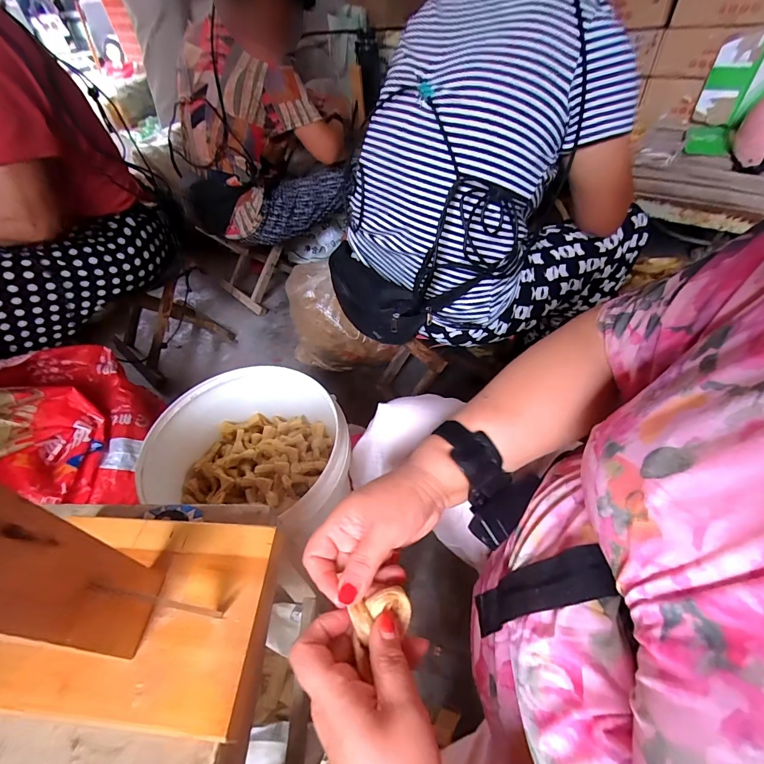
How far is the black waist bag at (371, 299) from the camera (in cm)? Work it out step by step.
Endpoints: (328, 261), (418, 331)
True span ≈ 22.3 cm
Span in pixels = √((418 - 328)² + (331 - 261)²) = 114 px
Focal length ≈ 380 px
Distance from the camera = focal length · true span / span in pixels = 380 · 22.3 / 114 = 74.3 cm
